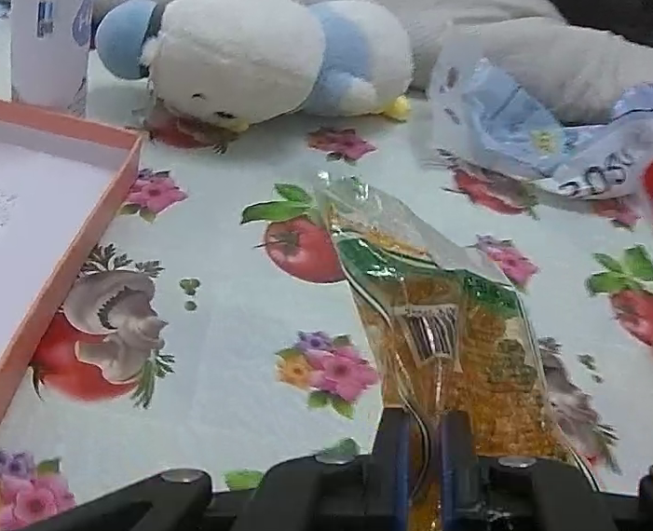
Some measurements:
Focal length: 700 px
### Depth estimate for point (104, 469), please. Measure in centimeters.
29.7 cm

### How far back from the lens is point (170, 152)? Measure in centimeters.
51.3 cm

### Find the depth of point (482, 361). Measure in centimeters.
16.2 cm

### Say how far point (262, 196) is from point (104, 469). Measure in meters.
0.250 m

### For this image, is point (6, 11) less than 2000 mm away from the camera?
yes

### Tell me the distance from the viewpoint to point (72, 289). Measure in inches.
15.0 in

